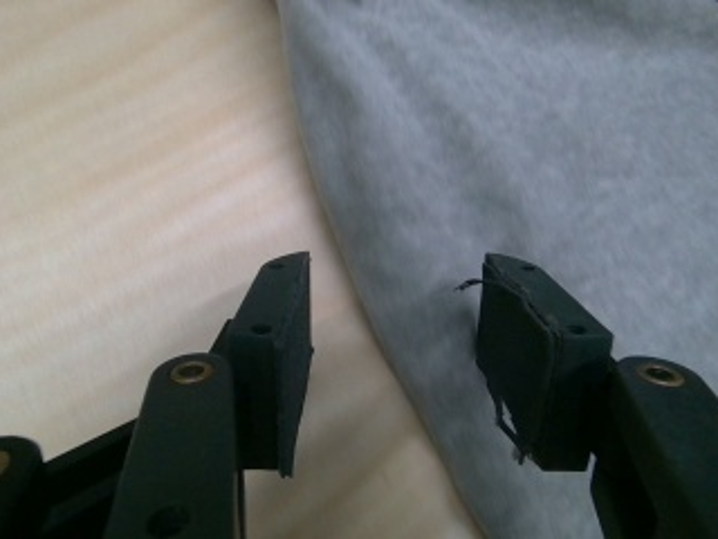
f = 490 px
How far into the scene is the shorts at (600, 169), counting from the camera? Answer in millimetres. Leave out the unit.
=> 126
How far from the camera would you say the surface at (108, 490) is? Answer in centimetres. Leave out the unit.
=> 6.2
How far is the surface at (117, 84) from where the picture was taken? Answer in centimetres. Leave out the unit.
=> 13.9
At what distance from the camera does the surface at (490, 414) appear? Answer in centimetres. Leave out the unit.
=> 9.4
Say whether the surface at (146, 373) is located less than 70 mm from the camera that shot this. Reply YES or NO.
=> NO.
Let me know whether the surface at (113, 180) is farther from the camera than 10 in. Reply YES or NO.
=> NO.
